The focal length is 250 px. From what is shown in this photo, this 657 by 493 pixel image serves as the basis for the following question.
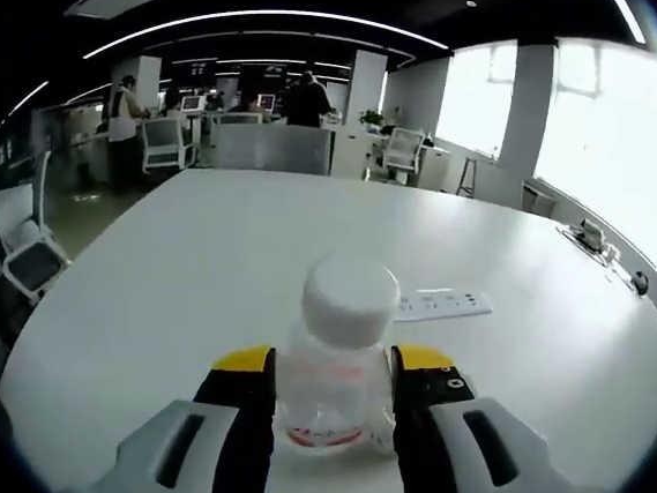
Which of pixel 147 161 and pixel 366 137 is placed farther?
pixel 366 137

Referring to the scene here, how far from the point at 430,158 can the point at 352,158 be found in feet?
3.344

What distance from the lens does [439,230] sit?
0.554 meters

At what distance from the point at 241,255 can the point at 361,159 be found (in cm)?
284.7

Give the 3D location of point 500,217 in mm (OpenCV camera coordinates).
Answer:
(644, -105, 748)

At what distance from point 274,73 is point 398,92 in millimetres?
3793

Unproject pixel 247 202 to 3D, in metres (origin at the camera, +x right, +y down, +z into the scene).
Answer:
(-0.189, -0.102, 0.543)

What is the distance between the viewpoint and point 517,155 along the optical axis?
6.570 ft

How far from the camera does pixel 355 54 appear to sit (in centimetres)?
408.1

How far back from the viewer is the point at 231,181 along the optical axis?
25.88 inches

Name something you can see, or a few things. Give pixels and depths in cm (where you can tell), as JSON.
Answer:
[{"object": "clear plastic bottle", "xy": [337, 394]}, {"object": "white power strip", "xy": [443, 304], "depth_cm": 32.9}, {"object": "white cap", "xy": [351, 294], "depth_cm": 7.2}, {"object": "white table", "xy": [234, 255], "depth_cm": 36.6}]

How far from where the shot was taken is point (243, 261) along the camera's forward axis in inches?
14.05

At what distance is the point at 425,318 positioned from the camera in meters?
0.302

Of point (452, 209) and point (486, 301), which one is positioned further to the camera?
point (452, 209)

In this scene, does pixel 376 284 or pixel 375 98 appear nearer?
pixel 376 284

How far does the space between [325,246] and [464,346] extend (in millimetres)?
277

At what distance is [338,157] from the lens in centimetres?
285.3

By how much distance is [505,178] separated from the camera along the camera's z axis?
1.110 metres
